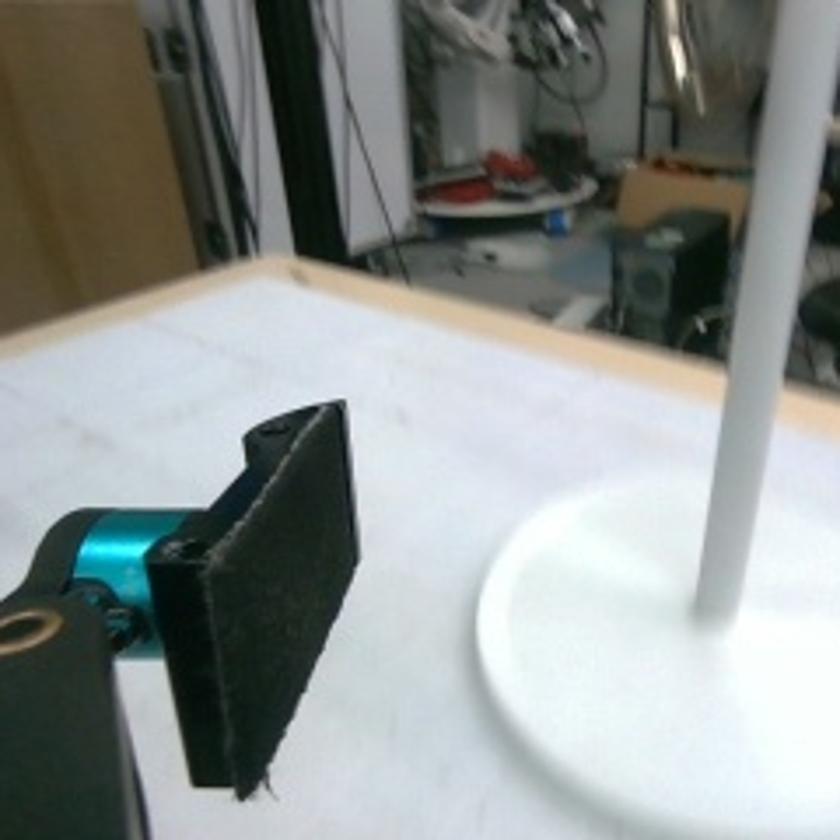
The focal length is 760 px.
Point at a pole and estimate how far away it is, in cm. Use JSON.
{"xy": [761, 316], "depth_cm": 25.7}
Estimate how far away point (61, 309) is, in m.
1.79
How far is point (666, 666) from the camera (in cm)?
30.3
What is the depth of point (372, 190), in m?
2.55
